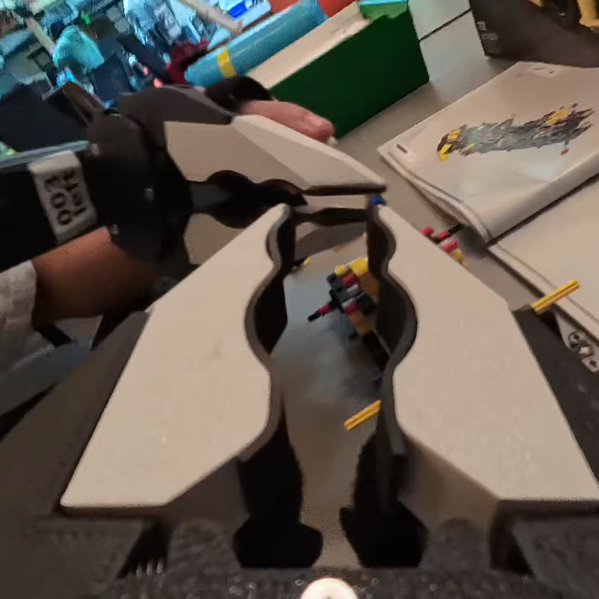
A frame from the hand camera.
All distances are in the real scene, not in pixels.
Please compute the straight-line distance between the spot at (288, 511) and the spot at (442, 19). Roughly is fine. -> About 84 centimeters.
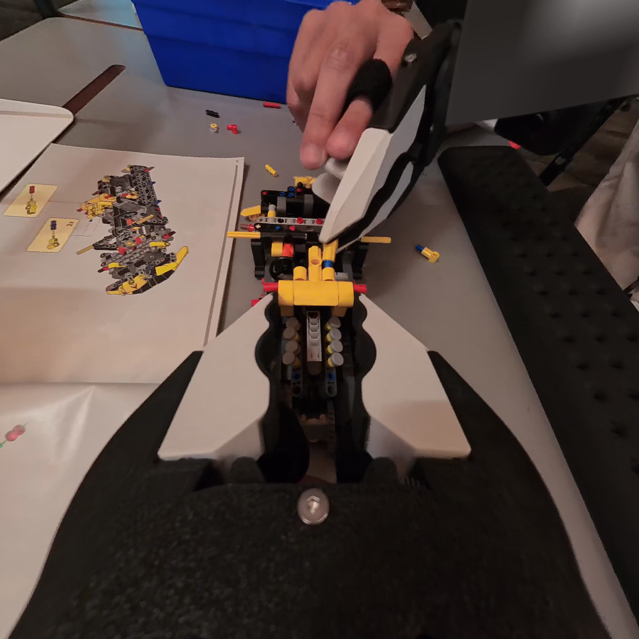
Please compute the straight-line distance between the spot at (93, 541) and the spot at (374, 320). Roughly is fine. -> About 10 centimeters.
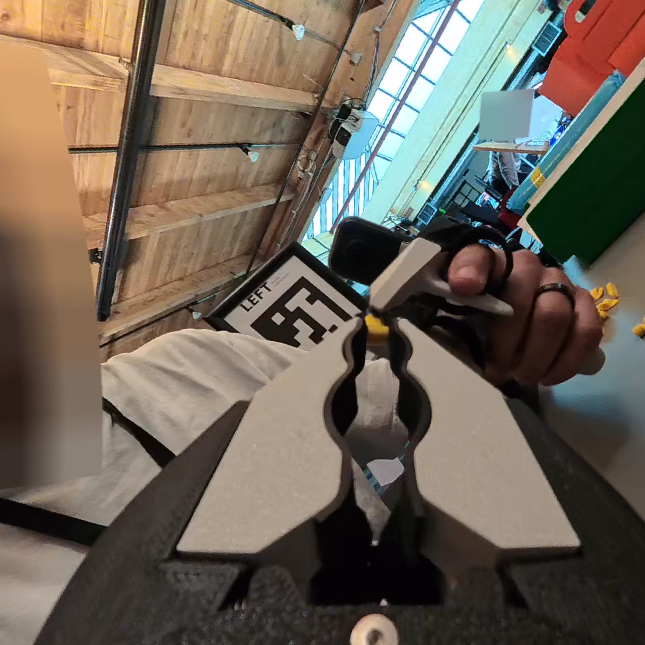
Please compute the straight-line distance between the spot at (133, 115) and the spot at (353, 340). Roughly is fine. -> About 343 centimeters.
